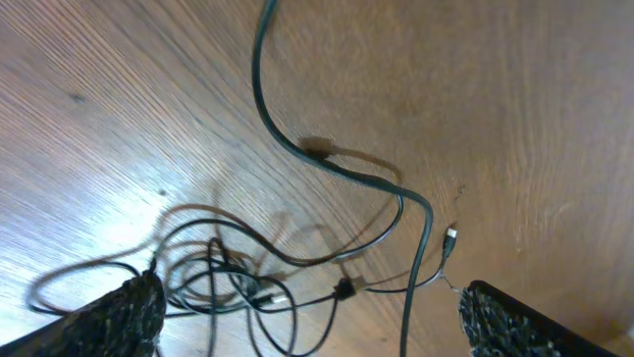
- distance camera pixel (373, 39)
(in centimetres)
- It's 17.7cm away.
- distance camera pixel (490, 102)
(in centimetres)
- It's 22.4cm away.
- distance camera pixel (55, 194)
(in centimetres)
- It's 19.0cm away.
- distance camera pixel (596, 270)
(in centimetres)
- It's 47.1cm away.
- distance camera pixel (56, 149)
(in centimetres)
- It's 17.4cm away.
